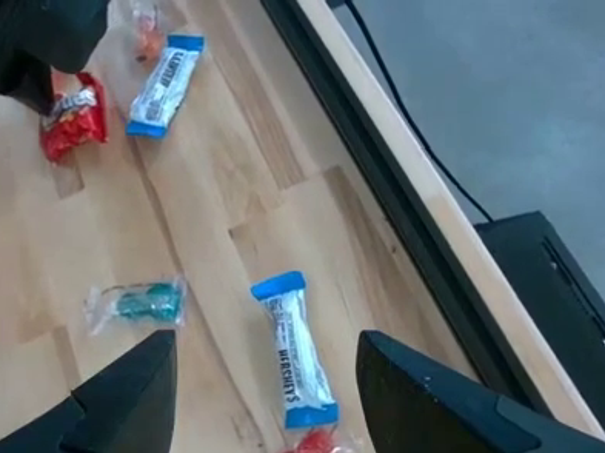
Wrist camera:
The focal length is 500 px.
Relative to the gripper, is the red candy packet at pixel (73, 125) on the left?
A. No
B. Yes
B
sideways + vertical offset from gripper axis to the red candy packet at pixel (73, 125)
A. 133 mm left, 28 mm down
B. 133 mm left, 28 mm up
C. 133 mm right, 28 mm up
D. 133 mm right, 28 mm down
B
